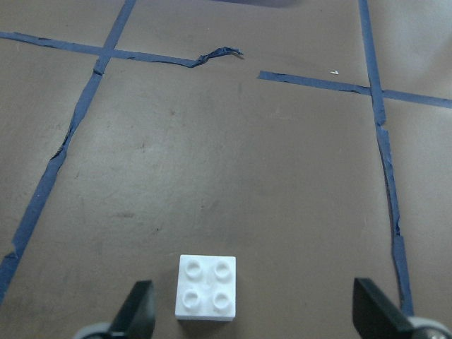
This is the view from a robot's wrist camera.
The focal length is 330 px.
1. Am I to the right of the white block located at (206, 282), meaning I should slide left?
yep
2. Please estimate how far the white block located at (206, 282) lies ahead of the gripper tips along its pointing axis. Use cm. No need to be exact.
2 centimetres
